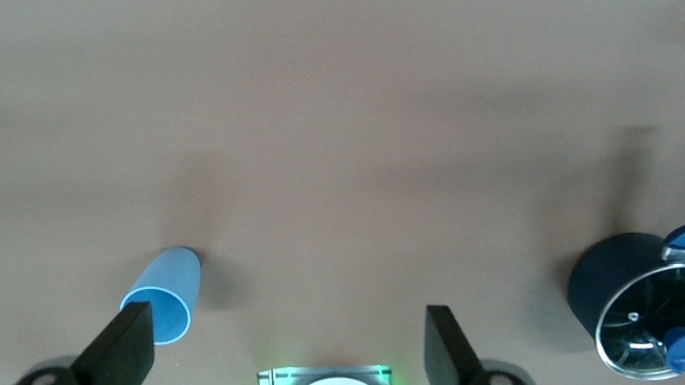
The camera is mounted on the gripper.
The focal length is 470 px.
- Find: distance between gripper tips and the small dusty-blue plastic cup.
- Around 0.399 m.
